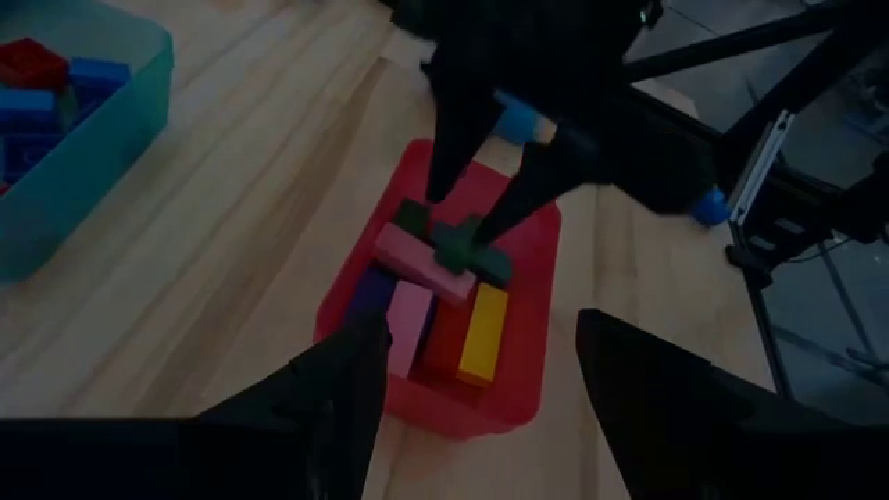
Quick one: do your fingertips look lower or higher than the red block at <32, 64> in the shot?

Lower.

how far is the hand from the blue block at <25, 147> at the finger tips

Roughly 31.8 cm.

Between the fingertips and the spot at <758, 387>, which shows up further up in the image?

The fingertips.

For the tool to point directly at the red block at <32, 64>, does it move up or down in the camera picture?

Up.

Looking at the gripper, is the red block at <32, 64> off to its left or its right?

Left.

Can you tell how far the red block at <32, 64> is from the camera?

Roughly 30.0 cm.

